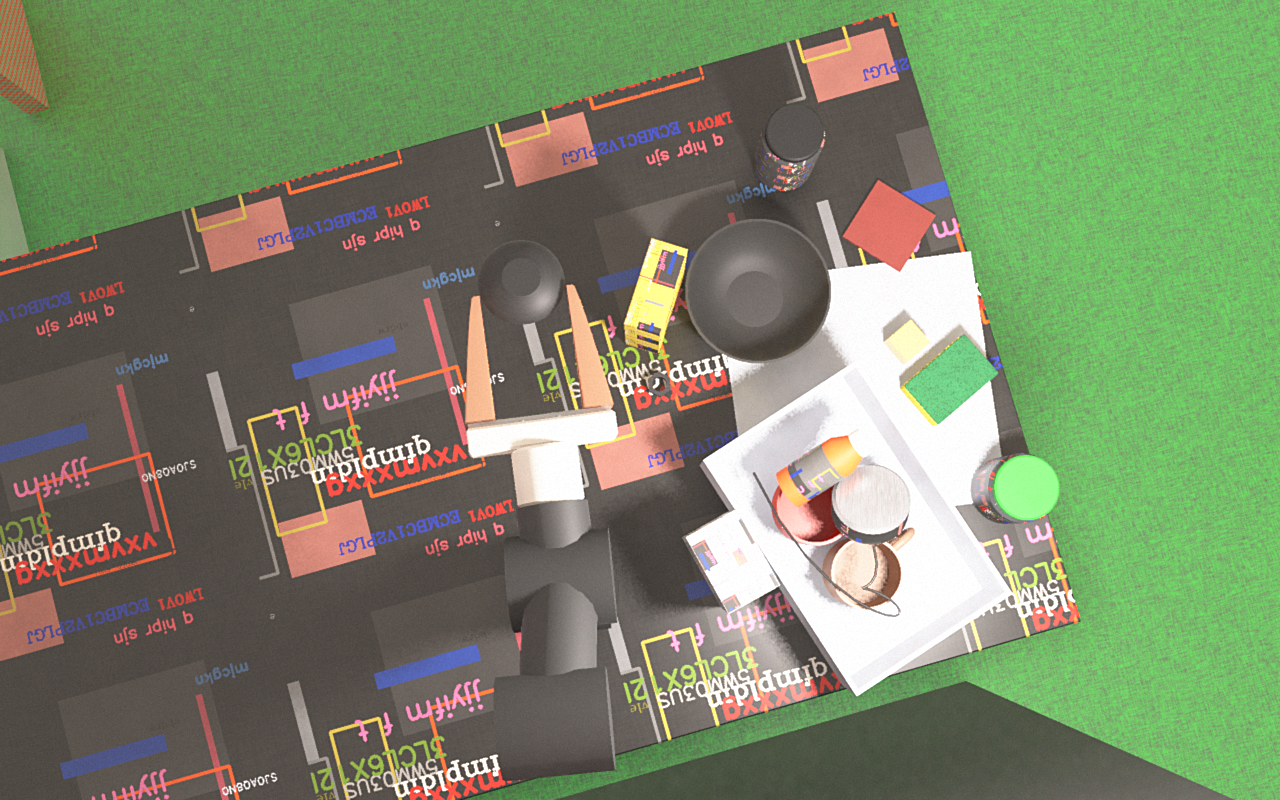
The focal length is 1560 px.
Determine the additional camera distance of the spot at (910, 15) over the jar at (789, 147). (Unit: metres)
1.10
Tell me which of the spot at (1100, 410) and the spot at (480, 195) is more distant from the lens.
spot at (1100, 410)
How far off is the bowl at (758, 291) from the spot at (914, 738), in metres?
0.81
